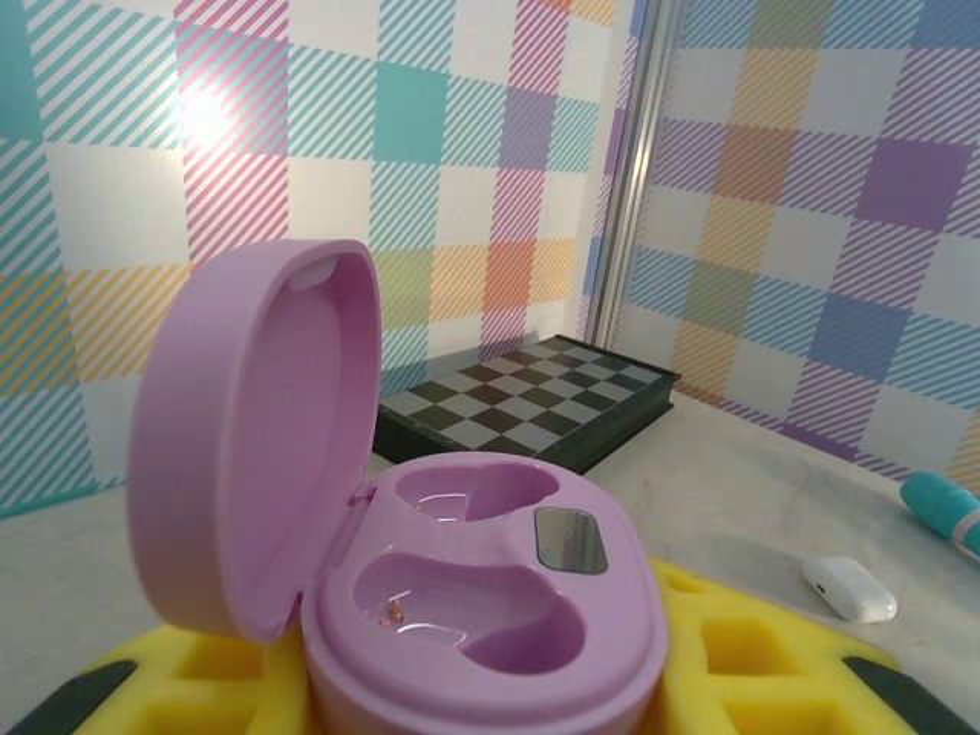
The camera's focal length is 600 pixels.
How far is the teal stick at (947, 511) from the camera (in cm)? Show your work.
Real span: about 4.7 cm
Opposite edges: (934, 532), (963, 488)
Span in the image = sqrt((963 - 934)^2 + (532 - 488)^2) = 53 px
Depth = focal length * real span / span in the image = 600 * 4.7 / 53 = 53.2 cm
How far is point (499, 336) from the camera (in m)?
0.801
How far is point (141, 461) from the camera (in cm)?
4.8
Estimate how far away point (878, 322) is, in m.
0.691
